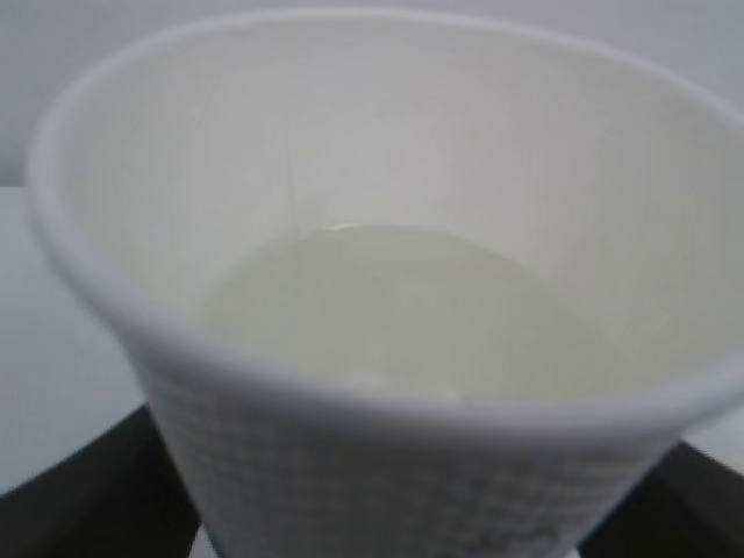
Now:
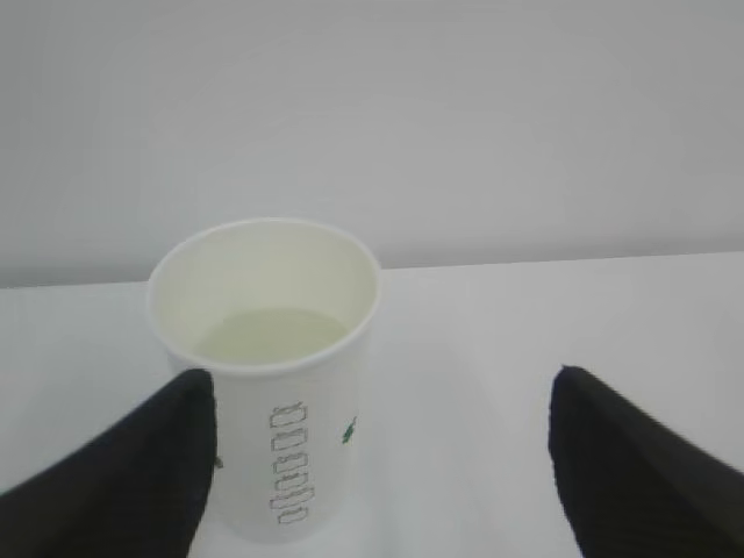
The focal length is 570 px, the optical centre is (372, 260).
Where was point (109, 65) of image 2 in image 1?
out of view
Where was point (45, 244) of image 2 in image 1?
[16, 124]
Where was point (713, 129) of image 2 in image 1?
out of view
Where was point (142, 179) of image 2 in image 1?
[155, 29]
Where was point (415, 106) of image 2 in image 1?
out of view
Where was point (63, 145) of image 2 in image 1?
out of view
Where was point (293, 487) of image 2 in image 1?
out of view
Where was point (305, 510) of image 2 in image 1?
out of view
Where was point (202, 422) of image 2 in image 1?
on the gripper
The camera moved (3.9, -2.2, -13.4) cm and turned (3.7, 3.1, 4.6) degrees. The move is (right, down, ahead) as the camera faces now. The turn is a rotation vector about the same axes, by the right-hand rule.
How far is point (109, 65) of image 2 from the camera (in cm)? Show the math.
In image 1: out of view, so can't triangulate
Depth by eye ≈ 34.0 cm
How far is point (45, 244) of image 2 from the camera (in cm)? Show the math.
In image 1: (16, 124)
Lens distortion: small
Without the rotation = (16, 124) rotated by (-3.7, -3.1, -4.6) degrees = (-32, 189)
Disparity in x = -32 - 45 = -77 px
Pixels from centre = -32 - 372 = -404 px
Depth = (focal length * move right - pixels from centre * move ahead) / disparity = (570 * 3.9 - (-404) * (-13.4)) / (-77) = (2223 - 5413.6) / (-77) = -3190.6 / (-77) = 41.4 cm
